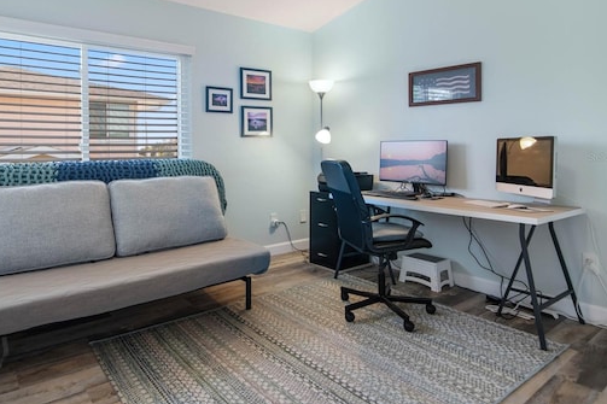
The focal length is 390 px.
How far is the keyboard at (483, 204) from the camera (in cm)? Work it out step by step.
Edges: (464, 201), (508, 206)
Physical size ≈ 29.4 cm
Size in the image = √((508 - 464)² + (206 - 201)²) = 44 px
Depth = focal length · physical size / size in the image = 390 · 29.4 / 44 = 260.6 cm
